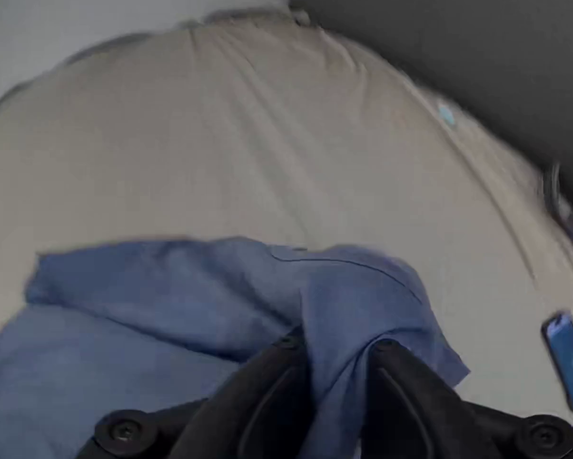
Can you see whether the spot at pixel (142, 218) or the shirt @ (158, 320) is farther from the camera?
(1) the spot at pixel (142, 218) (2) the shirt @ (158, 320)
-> 1
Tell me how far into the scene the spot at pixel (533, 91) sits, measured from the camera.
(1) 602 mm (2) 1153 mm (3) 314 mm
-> 3
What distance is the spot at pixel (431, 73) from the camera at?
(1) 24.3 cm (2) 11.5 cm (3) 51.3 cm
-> 3
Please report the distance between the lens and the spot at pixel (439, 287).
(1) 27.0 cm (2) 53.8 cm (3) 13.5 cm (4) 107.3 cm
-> 1
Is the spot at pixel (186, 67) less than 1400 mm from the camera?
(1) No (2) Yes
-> 2
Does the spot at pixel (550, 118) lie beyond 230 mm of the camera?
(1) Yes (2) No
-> 1
